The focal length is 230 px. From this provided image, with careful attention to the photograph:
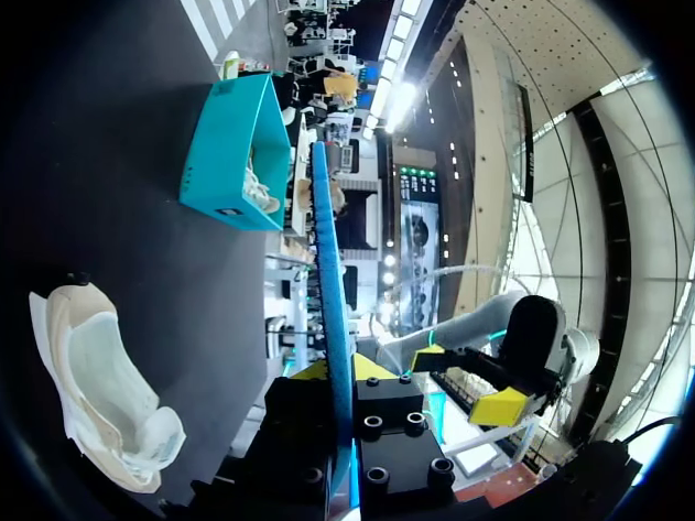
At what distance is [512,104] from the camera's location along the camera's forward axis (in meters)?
3.794

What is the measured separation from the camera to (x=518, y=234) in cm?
456.1

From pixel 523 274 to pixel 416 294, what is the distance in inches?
117.28

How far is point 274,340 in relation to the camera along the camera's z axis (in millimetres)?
3027

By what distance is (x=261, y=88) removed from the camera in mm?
355

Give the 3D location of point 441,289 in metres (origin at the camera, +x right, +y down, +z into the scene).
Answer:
(2.679, 0.810, 6.263)

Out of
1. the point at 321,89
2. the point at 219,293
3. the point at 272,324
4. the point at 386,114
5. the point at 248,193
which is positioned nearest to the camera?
the point at 248,193

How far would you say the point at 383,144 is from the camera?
6497mm

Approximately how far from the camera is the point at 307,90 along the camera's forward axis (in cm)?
397.7

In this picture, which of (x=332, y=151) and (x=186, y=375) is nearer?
(x=186, y=375)

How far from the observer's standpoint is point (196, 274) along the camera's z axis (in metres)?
0.427

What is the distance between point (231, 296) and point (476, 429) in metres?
3.692

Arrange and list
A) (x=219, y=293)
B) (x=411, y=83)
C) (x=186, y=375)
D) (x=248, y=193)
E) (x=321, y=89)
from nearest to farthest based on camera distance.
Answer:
(x=186, y=375) < (x=248, y=193) < (x=219, y=293) < (x=321, y=89) < (x=411, y=83)

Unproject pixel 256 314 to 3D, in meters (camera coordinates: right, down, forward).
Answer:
(-0.365, 0.214, 0.863)

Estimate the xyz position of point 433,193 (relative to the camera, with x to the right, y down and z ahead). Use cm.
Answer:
(256.9, -202.1, 645.6)

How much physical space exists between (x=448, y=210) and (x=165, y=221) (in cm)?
687.4

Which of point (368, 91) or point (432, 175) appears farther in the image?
point (432, 175)

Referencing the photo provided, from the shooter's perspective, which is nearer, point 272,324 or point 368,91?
point 272,324

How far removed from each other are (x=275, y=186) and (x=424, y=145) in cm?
707.7

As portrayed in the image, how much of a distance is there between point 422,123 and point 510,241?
440.8 centimetres

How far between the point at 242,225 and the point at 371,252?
5.918m

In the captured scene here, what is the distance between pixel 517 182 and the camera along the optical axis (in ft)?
14.523

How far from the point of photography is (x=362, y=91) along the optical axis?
5.382 metres
